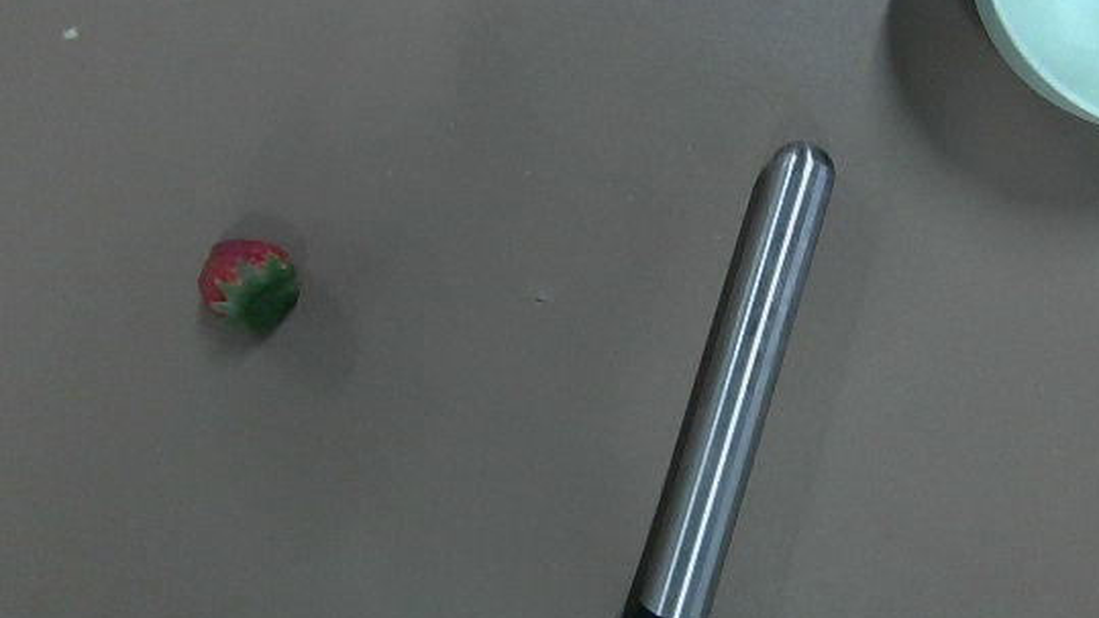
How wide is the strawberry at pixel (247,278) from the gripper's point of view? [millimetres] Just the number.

32

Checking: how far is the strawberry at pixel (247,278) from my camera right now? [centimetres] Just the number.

32.3

